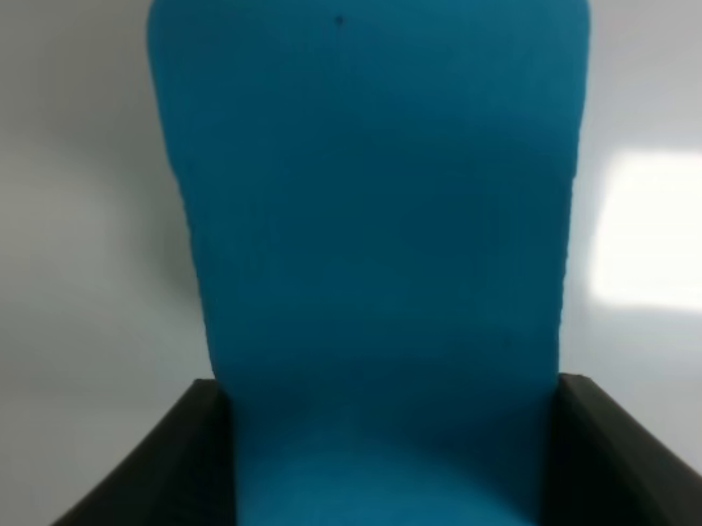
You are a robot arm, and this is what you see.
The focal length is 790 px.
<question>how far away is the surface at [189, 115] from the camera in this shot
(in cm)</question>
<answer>10.7 centimeters</answer>
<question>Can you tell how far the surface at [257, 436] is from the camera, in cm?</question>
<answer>12.1 centimeters</answer>
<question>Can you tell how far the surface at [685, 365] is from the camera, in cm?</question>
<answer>22.1 centimeters</answer>
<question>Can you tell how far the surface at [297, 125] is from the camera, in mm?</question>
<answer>107 millimeters</answer>
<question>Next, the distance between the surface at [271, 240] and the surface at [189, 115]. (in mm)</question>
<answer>20 millimeters</answer>
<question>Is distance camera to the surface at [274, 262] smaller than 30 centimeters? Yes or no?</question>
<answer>Yes</answer>
